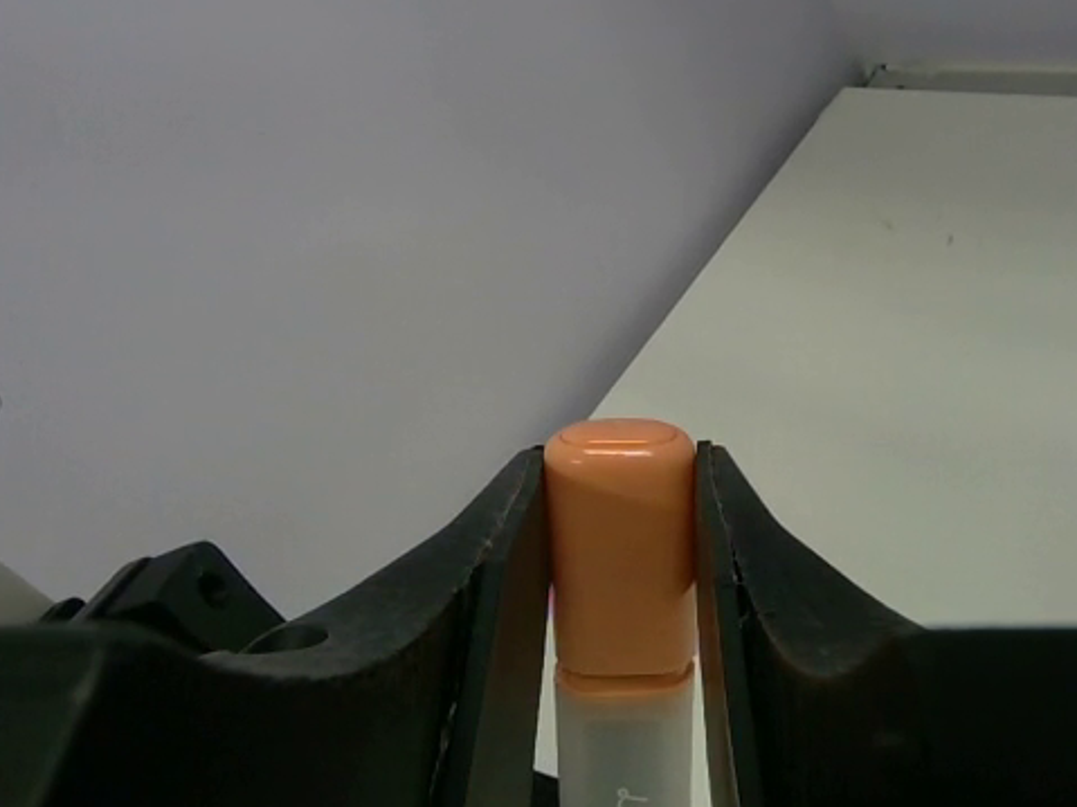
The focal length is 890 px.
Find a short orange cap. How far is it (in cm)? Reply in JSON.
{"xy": [619, 473], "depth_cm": 13.6}
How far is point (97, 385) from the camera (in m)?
0.474
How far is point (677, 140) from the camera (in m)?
0.656
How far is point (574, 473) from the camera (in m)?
0.136
